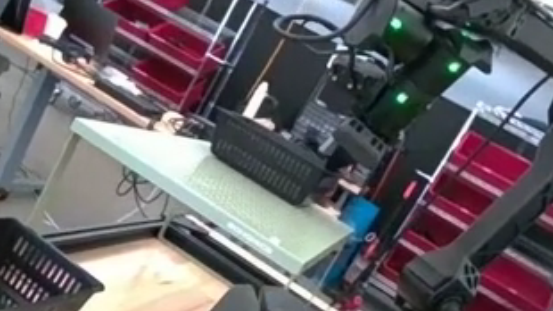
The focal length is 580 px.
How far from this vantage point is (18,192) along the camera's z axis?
2.902 meters

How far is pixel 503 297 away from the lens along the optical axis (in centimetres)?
383.8

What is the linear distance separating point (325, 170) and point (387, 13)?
0.176 metres

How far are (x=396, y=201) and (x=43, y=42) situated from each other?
8.696ft

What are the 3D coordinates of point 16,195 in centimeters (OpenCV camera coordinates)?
(-135.2, 20.5, 286.9)

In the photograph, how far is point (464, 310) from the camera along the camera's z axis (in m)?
0.740

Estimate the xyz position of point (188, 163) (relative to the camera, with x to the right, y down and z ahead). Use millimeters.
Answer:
(-88, 8, 564)

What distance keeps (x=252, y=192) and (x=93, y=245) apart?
19.8cm

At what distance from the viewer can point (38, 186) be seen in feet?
9.961

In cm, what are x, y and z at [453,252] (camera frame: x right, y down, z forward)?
(21.8, 12.3, 74.0)

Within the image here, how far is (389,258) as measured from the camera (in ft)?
13.274

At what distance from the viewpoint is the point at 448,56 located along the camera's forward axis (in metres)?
0.624

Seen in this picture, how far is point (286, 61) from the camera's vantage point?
4.498 m

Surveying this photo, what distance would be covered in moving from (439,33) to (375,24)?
2.78 inches

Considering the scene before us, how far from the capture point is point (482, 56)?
0.631 meters

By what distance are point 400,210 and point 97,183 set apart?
2164 millimetres

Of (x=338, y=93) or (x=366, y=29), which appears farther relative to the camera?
(x=338, y=93)

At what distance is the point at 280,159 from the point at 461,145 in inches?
145.54

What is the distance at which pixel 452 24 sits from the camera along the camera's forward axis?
1.999 feet

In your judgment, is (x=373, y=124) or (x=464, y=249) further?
(x=464, y=249)

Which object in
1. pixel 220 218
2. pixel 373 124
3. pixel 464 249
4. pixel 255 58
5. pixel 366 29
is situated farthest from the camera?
pixel 255 58

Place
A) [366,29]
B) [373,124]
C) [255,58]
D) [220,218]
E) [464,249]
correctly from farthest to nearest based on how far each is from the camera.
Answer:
[255,58] → [464,249] → [373,124] → [366,29] → [220,218]
